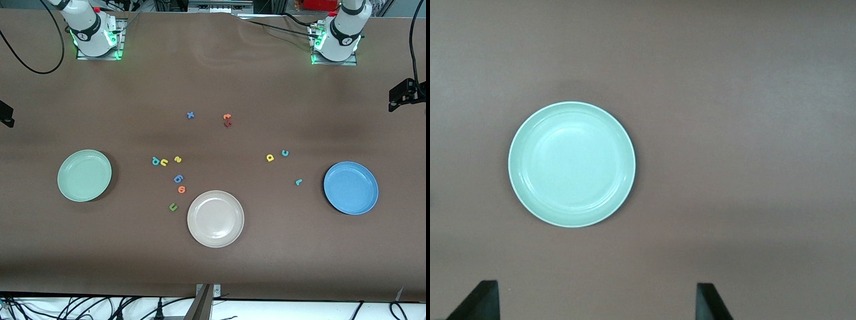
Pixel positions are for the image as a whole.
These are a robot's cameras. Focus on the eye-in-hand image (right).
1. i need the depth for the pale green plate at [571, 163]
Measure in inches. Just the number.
21.2
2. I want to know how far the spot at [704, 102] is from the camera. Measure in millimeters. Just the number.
558
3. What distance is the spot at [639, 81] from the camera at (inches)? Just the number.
21.5
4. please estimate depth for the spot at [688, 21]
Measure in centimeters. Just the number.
54.5
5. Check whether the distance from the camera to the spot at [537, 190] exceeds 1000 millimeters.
No
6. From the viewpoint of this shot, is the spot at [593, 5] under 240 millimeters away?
No
